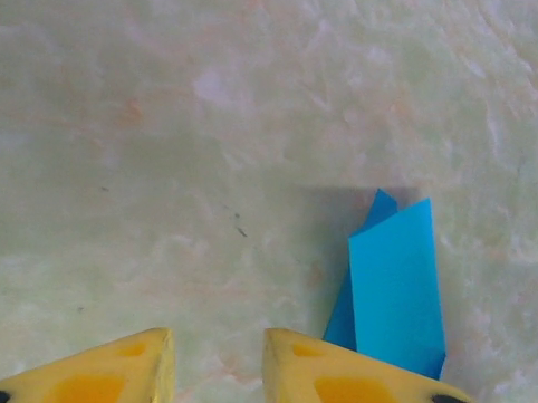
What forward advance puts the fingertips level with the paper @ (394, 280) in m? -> Approx. 0.121 m.
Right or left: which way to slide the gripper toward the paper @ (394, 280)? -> Right.
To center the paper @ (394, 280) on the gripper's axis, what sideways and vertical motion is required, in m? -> Right: 0.098 m, down: 0.093 m.
